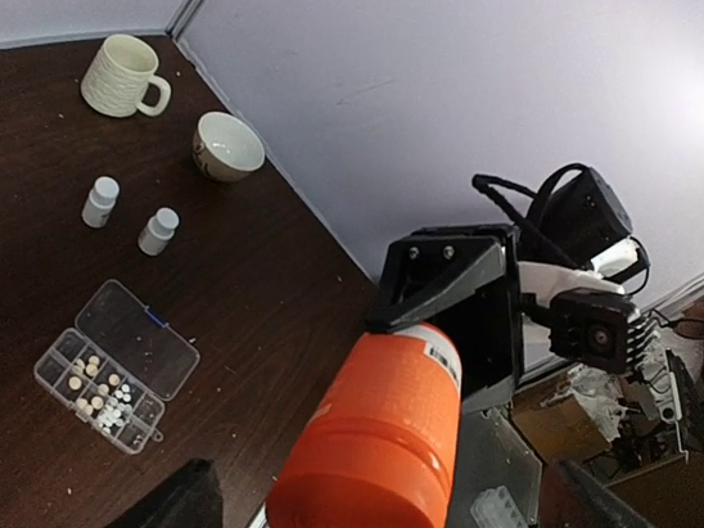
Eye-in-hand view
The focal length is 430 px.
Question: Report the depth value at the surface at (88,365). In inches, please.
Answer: 14.4 in.

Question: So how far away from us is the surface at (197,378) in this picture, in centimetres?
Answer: 45.4 cm.

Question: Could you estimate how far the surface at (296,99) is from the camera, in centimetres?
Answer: 76.7 cm.

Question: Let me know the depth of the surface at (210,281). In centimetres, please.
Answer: 53.9 cm.

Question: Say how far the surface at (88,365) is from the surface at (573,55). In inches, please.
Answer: 29.9 in.

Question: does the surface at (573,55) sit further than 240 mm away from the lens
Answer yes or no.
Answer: Yes.

